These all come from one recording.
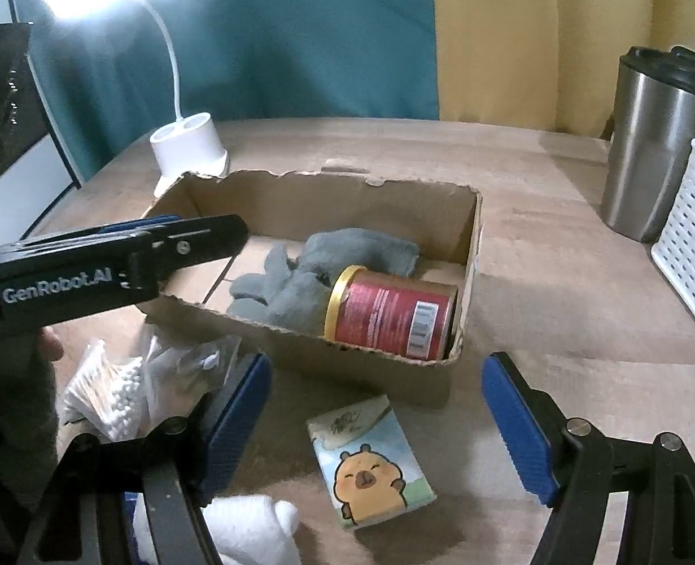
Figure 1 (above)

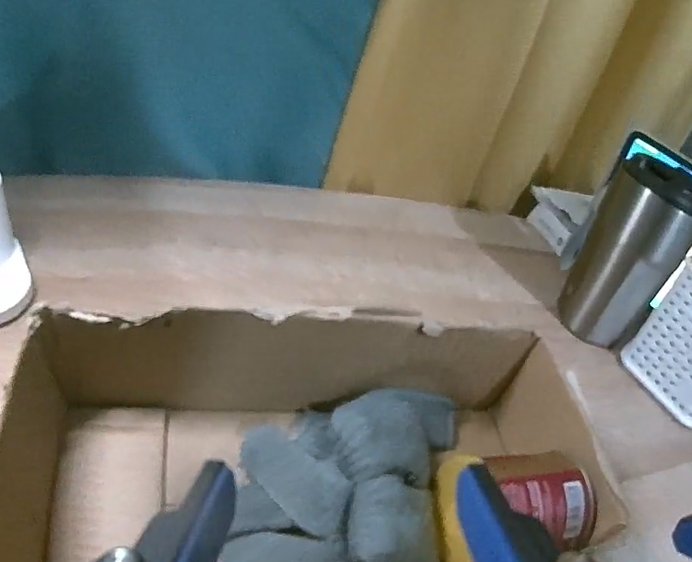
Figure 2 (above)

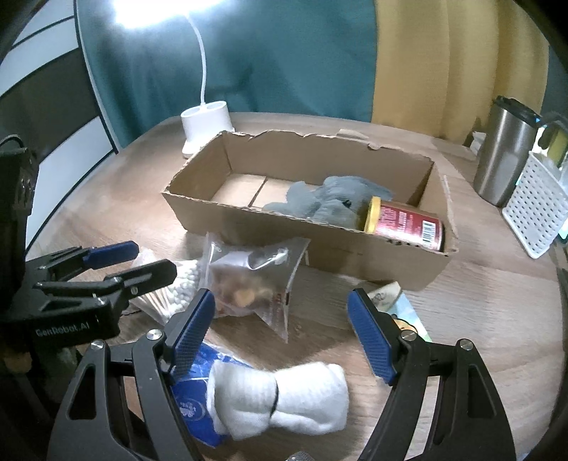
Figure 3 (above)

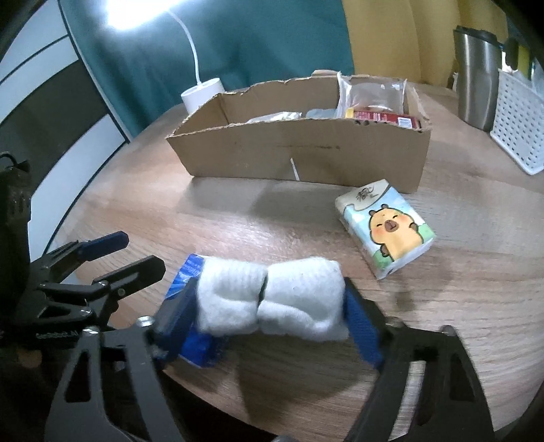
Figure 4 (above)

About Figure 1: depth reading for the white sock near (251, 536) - 4.9 in
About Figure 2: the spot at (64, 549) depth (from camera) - 5.8 in
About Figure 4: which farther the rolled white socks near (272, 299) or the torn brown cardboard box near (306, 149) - the torn brown cardboard box
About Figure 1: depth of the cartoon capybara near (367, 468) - 5.9 in
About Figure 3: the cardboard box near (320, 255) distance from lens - 6.8 in
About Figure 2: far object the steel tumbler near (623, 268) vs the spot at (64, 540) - the steel tumbler near (623, 268)
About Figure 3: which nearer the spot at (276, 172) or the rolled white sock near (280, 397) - the rolled white sock near (280, 397)
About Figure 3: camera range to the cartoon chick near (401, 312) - 5.2 in
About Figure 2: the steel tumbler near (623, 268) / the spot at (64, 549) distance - 16.1 in
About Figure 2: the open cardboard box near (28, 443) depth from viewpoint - 5.8 in
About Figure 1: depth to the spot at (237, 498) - 5.8 in
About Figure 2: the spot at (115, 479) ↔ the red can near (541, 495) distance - 7.6 in
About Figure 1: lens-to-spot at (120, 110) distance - 21.9 in
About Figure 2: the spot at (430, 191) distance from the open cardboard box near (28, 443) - 17.4 in
